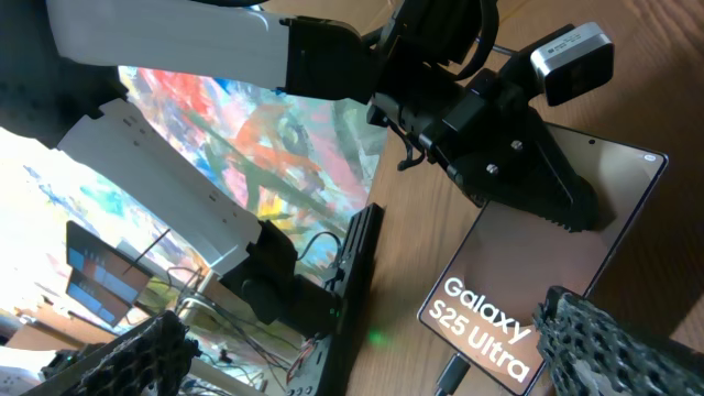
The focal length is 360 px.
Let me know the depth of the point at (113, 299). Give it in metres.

approximately 1.869m

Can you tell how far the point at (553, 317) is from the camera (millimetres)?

approximately 85mm

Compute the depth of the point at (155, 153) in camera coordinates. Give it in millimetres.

approximately 331mm

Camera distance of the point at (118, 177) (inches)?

approximately 12.6in

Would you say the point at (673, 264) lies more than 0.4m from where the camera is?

no

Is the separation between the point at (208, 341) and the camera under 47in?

no

